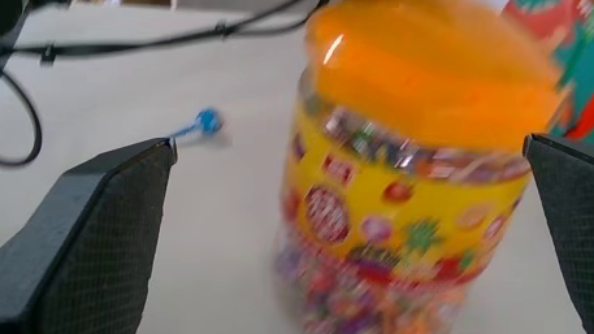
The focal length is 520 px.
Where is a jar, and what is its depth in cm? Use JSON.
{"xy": [424, 89], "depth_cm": 23.5}
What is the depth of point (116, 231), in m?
0.07
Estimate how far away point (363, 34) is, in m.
0.26
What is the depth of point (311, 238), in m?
0.30
